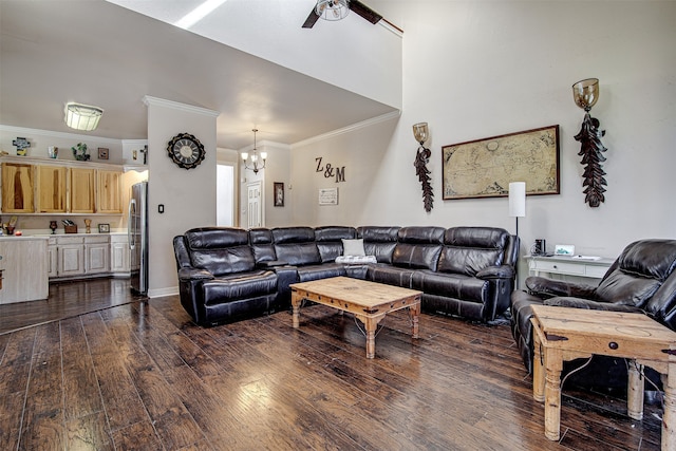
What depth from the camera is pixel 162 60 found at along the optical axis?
3.59 meters

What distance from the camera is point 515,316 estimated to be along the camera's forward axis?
250cm

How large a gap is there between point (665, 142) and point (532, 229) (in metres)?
1.45

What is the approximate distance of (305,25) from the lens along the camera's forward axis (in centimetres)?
316

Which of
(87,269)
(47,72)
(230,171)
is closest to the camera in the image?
(47,72)

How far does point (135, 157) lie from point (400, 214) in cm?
581

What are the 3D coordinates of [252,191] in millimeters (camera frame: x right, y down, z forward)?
(-2036, -809, 7789)

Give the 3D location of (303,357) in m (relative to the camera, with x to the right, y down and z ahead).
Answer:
(-0.28, 1.07, 2.63)

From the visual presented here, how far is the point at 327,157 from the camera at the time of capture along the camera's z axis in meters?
6.86

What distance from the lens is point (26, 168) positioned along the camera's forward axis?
582cm

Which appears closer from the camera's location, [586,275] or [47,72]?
[586,275]

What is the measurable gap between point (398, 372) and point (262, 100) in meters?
4.20

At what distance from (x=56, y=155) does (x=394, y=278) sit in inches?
265

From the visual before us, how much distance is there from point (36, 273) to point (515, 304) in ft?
19.6

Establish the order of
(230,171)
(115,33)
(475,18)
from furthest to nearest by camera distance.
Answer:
(230,171) → (475,18) → (115,33)

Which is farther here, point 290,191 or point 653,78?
point 290,191

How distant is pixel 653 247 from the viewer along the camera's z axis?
229cm

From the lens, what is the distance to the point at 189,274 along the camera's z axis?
3.47 m

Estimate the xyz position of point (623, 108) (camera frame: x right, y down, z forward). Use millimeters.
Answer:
(2950, -1211, 3359)

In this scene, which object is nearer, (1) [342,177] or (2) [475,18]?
(2) [475,18]

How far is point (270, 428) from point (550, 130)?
4.15 m

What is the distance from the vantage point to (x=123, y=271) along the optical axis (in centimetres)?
655

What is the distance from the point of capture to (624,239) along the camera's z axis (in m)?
3.35
